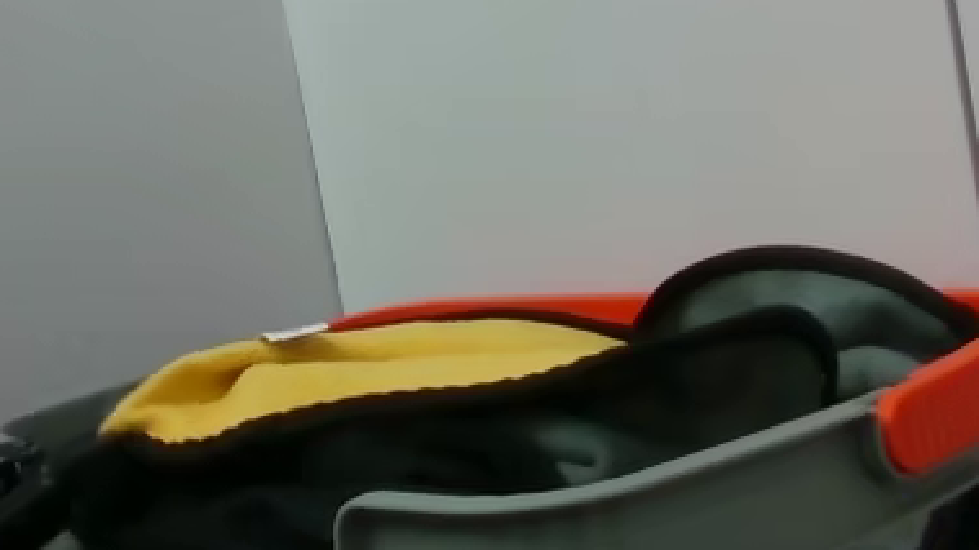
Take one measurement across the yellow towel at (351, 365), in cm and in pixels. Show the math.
Actual size ~ 16.4 cm
Opposite edges: (115, 411), (559, 325)
Size in the image = sqrt((559 - 115)**2 + (411 - 325)**2) = 452 px
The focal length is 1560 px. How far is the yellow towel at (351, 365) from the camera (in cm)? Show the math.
Distance = focal length * actual size / size in the image = 1560 * 16.4 / 452 = 56.6 cm
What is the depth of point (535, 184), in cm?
73.0
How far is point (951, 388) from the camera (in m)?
0.44
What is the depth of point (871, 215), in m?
0.58
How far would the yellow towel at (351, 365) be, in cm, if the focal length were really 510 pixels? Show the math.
Distance = focal length * actual size / size in the image = 510 * 16.4 / 452 = 18.5 cm
